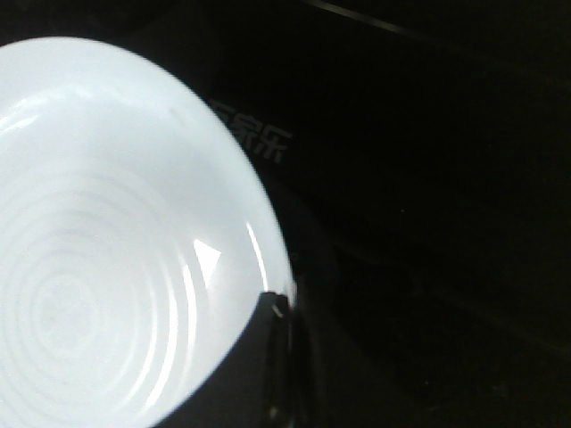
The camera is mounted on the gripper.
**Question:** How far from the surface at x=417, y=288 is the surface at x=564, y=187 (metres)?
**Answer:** ~0.068 metres

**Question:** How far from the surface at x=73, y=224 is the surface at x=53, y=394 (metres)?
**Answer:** ~0.053 metres

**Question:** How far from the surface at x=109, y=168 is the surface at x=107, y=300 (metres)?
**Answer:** ~0.041 metres

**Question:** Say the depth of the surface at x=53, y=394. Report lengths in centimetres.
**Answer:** ~13.8 centimetres

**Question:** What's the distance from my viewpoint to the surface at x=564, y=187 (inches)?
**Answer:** ~6.7 inches

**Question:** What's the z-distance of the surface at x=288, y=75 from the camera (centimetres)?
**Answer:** ~20.1 centimetres

